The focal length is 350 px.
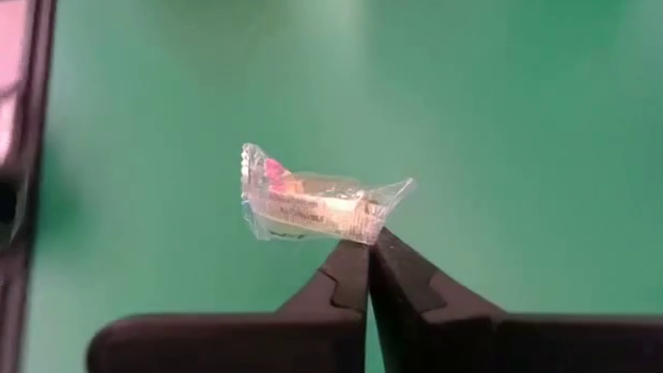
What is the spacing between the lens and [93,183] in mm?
226

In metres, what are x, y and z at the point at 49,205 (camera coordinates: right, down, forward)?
(-0.182, 0.012, 0.223)

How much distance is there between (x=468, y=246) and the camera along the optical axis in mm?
200

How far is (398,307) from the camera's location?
2.89 inches

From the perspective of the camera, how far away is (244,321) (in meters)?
0.035

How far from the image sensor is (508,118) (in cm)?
22.2

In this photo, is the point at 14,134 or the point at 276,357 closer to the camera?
the point at 276,357

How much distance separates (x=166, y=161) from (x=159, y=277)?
74 millimetres

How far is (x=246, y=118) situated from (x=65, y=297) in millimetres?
153

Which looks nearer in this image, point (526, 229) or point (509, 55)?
point (526, 229)

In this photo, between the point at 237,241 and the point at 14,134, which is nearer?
the point at 237,241

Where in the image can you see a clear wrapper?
(312, 203)

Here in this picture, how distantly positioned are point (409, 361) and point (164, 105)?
0.236 meters

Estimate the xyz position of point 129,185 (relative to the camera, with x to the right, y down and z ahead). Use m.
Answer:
(-0.131, -0.001, 0.224)

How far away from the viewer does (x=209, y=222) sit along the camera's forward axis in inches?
8.40

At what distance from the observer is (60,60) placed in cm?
25.9

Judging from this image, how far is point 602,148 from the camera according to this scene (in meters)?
0.212

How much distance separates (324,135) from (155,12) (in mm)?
173
